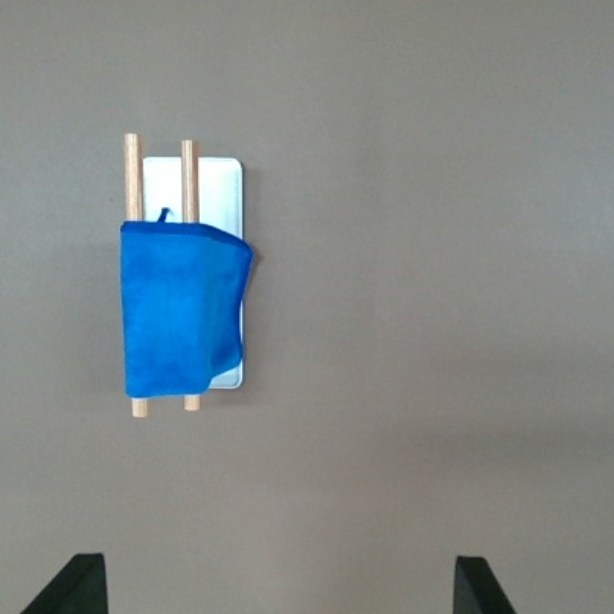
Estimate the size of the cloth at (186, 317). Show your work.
True size ≈ 15.0 cm
Edges: (186, 224), (186, 393)
Size in pixels = 393 − 224 = 169 px
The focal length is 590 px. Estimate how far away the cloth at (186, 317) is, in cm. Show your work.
Depth = focal length × true size ÷ size in pixels = 590 × 15.0 ÷ 169 = 52.4 cm
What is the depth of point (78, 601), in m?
0.134
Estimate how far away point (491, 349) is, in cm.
63.3
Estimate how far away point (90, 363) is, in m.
0.652
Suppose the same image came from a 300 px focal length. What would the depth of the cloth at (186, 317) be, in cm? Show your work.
Depth = focal length × true size ÷ size in pixels = 300 × 15.0 ÷ 169 = 26.6 cm
